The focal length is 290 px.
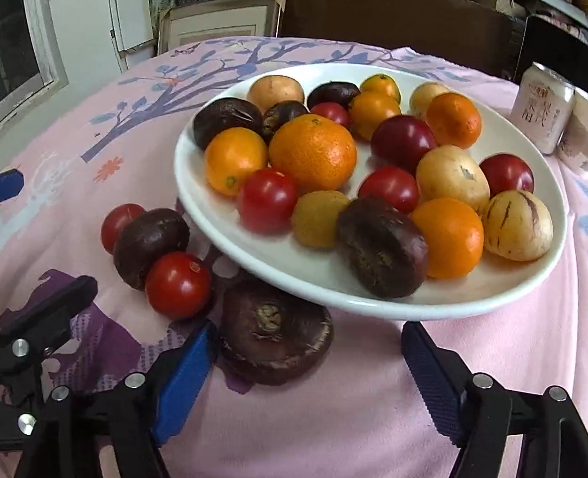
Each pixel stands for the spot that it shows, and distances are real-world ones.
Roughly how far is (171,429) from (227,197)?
0.379 ft

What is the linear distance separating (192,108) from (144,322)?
0.226 metres

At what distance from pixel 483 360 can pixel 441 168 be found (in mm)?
97

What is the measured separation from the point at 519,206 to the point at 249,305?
0.414 feet

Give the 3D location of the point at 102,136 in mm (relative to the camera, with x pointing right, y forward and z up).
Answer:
(-213, 253, 113)

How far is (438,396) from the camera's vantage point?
0.073 meters

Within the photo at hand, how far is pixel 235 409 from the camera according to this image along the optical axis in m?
0.101

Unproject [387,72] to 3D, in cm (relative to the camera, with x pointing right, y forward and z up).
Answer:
(9.0, 24.2, 16.6)

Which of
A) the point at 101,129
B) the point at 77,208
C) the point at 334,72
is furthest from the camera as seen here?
the point at 101,129

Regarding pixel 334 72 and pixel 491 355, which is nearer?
pixel 491 355

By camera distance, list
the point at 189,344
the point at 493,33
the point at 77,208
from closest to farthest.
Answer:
the point at 189,344 → the point at 77,208 → the point at 493,33

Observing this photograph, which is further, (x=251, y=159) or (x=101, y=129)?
(x=101, y=129)

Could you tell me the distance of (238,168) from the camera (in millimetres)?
142

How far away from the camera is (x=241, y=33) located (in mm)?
936

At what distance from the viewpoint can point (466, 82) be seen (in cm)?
31.7

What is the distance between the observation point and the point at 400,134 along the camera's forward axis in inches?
5.96

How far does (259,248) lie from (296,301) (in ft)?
0.120

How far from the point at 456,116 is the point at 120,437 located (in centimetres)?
24.0

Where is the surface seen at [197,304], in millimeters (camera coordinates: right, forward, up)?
(-41, 115, -27)

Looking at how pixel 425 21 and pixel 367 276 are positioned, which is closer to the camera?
pixel 367 276

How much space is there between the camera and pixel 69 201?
0.188 meters

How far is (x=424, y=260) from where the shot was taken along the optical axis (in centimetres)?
9.2

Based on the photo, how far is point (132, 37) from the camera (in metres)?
0.971
